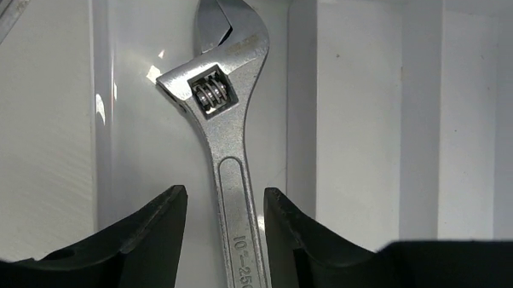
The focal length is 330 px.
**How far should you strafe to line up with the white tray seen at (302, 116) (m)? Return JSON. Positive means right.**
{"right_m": 0.043}

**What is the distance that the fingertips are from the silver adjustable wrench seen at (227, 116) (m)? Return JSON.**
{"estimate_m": 0.052}

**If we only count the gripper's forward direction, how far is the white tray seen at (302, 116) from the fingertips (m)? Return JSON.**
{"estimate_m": 0.057}

